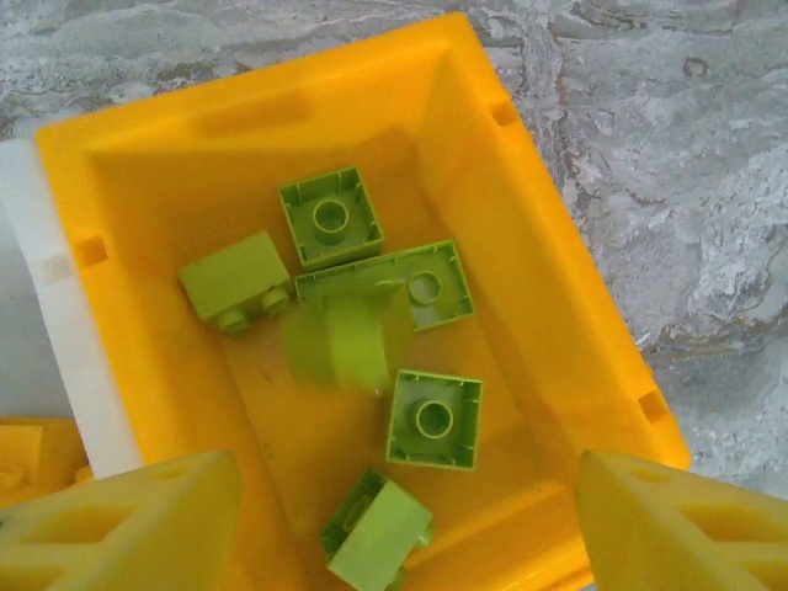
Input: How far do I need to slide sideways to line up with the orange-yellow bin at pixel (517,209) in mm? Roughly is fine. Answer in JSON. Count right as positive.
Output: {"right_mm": 32}
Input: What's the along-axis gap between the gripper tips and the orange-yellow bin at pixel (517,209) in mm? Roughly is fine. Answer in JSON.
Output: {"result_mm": 67}
